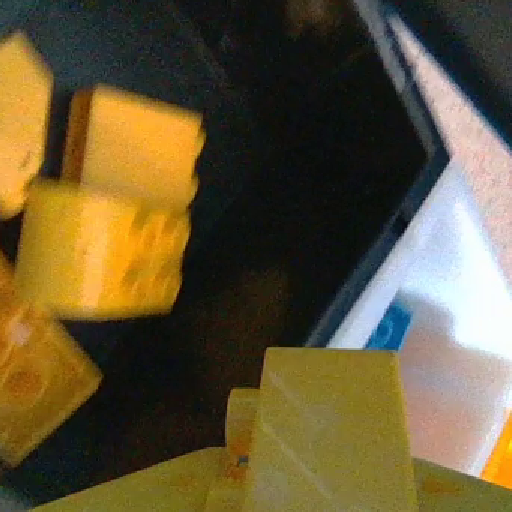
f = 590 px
Q: What's the grasp width for the yellow-orange lego at (99, 254), in centimetres? No need to be exact. Leave out the unit.
A: 3
Q: The yellow-orange lego at (99, 254) — depth, in centimetres? No need to be exact. Leave out the unit.
A: 15
Q: What is the longest measurement of the yellow-orange lego at (99, 254), in centimetres? No need to be exact. Leave out the unit.
A: 5
